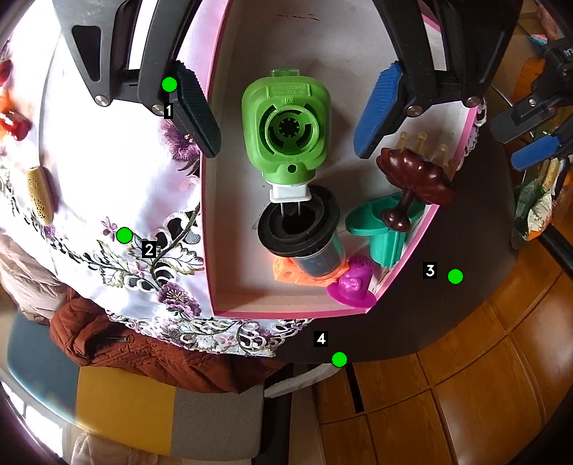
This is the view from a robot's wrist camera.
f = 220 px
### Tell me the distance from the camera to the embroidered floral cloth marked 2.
0.173 metres.

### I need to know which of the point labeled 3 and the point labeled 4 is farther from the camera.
The point labeled 4.

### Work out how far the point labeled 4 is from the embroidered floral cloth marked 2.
0.498 metres.

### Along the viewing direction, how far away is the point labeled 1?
0.061 metres.

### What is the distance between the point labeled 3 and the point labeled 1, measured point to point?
0.456 metres.

